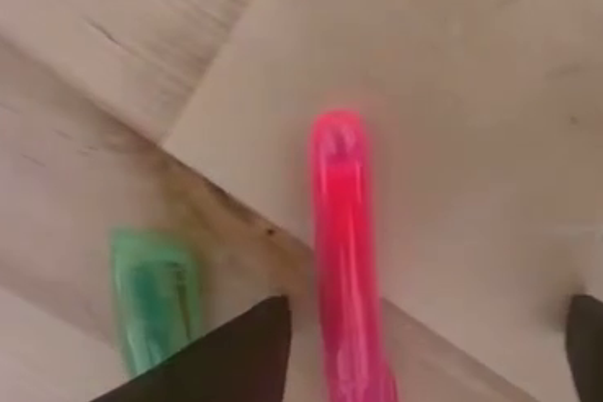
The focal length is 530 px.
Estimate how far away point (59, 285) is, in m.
0.106
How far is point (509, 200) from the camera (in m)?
0.099
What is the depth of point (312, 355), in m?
0.114
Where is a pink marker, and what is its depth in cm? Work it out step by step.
Position in the image: (361, 383)
Opposite edges: (319, 310), (377, 304)
Apparent span = √((377 - 319)² + (310 - 304)²) = 58 px
Actual span ≈ 1.1 cm
Depth = focal length × actual span / apparent span = 530 × 1.1 / 58 = 10.1 cm
